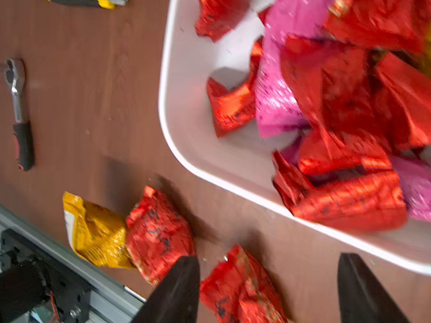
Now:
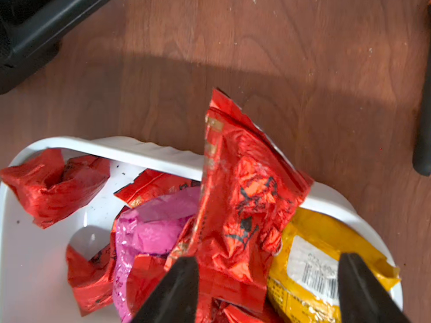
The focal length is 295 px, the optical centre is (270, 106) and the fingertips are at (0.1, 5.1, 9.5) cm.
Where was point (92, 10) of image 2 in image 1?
out of view
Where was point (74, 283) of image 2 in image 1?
[217, 102]
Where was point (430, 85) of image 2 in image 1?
out of view
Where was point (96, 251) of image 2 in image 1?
[234, 83]
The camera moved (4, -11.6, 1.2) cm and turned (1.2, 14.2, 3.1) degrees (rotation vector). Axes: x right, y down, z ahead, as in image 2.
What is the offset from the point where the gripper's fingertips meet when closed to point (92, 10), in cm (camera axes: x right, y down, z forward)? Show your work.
Match in image 1: out of view, so can't triangulate
Depth ≈ 20.6 cm
Right of the camera ≈ -12.5 cm
Down from the camera ≈ -6.2 cm
Offset = (right, down, depth) − fingertips = (-12.5, -6.2, 20.6) − (0.1, 5.1, 9.5) = (-12.6, -11.3, 11.1) cm
Between the fingers? no
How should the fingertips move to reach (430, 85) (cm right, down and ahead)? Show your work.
Match in image 1: out of view, so can't triangulate
Depth ≈ 18.8 cm
Right of the camera = (x − centre x) × depth / focal length = (430 − 270) × 18.8 / 295 = 10.2 cm
Down from the camera = (y − centre y) × depth / focal length = (85 − 106) × 18.8 / 295 = -1.3 cm
Offset = (right, down, depth) − fingertips = (10.2, -1.3, 18.8) − (0.1, 5.1, 9.5) = (10.1, -6.4, 9.3) cm
Between the fingers? no
